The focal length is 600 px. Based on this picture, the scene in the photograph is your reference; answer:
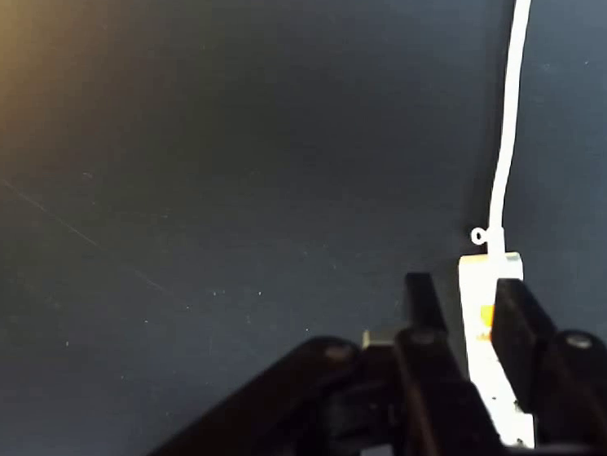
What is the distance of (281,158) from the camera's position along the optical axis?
51.3 cm

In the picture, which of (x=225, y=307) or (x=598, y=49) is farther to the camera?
(x=225, y=307)

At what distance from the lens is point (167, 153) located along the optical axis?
0.539 metres

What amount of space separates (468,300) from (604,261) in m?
0.116

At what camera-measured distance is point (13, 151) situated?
58.0 centimetres

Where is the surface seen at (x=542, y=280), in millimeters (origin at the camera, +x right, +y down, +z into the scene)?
(203, 44, 490)

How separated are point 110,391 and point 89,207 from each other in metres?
0.216

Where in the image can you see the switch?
[488, 314]

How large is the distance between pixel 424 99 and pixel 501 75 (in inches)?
2.35

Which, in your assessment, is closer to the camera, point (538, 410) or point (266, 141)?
point (538, 410)

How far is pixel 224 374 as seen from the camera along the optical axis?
620 millimetres

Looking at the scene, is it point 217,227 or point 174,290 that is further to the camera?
point 174,290

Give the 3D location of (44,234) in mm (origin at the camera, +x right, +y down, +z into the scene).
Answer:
(-250, 7, 609)

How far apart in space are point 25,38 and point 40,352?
1.086 ft

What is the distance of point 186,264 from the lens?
22.78 inches

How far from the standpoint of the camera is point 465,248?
498mm

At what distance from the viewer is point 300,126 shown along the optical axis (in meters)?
0.498

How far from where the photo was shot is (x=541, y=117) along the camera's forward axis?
444mm
